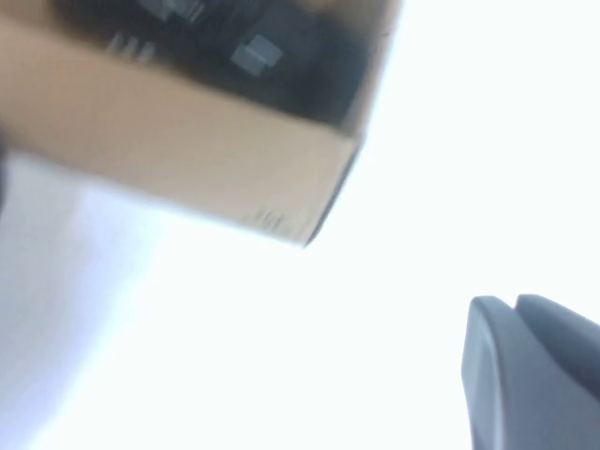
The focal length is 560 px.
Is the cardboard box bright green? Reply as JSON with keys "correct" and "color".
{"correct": false, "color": "brown"}
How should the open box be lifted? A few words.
Keep it upright, supporting the bottom.
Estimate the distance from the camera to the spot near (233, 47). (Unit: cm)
42.8
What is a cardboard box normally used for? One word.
Storage
